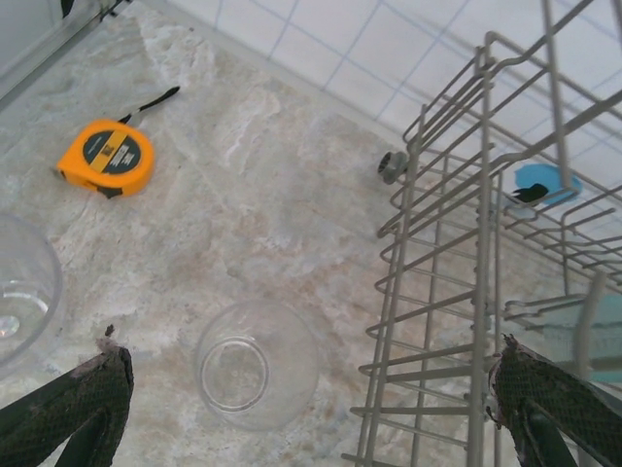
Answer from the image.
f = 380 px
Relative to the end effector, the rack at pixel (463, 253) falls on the right.
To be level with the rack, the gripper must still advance 27.7 centimeters.
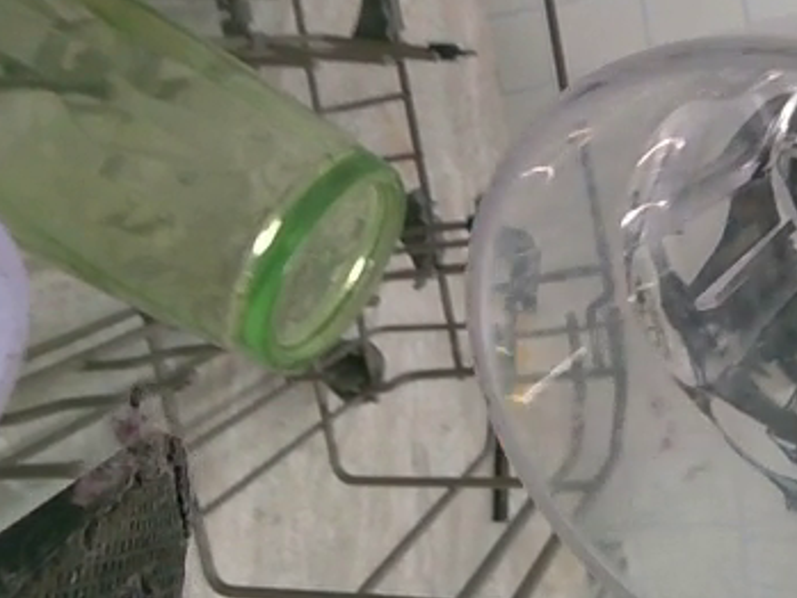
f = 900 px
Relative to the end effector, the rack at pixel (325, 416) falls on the left.
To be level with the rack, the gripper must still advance 28.0 centimeters.
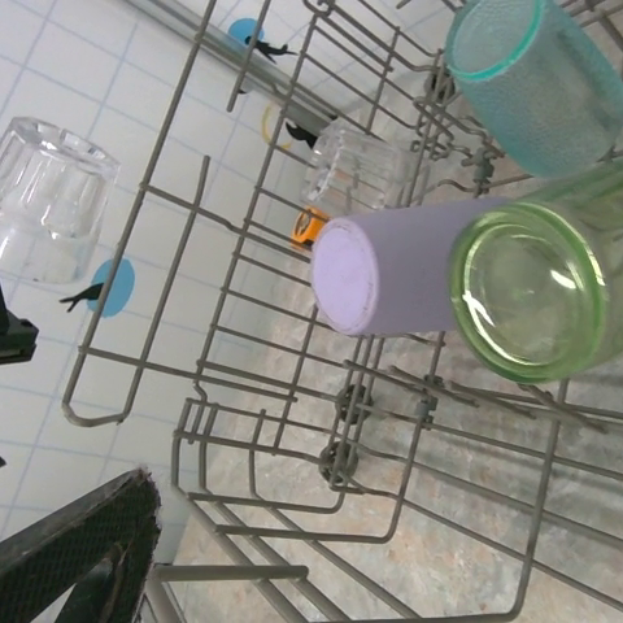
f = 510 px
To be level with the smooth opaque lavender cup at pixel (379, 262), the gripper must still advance 15.6 centimeters.
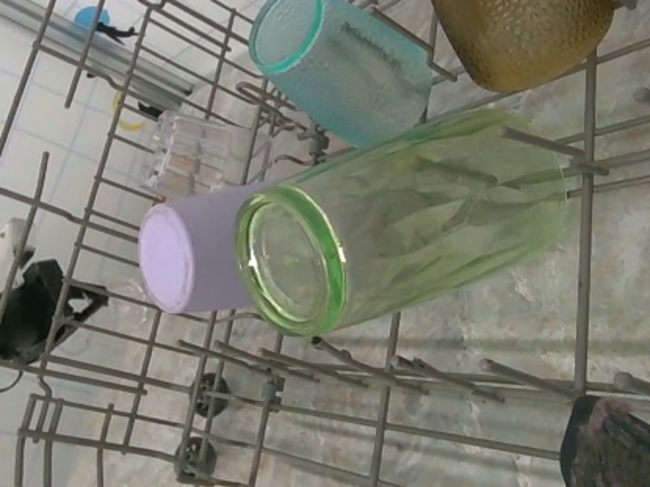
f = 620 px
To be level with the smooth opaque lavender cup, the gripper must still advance 20.8 centimeters.
